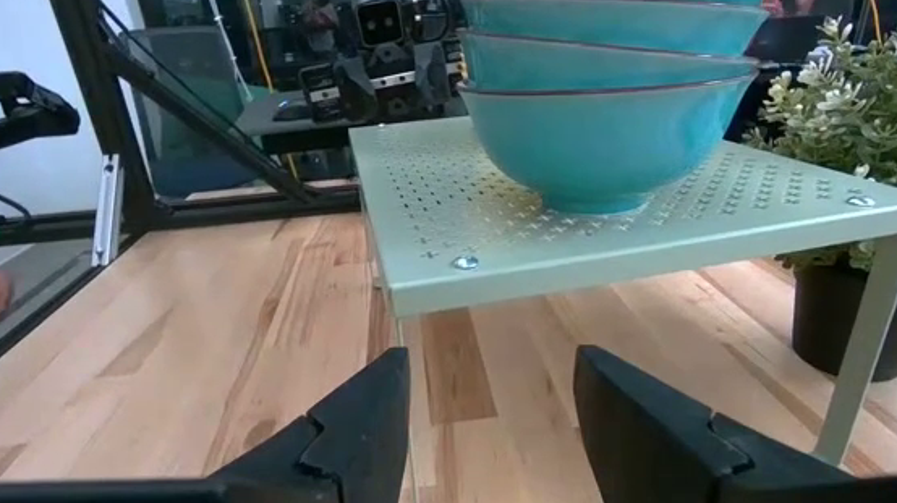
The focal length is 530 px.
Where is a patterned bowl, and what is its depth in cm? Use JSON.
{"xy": [656, 25], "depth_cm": 16.6}
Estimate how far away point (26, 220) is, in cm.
74.7
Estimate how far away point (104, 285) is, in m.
0.577
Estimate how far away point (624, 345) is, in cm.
40.7
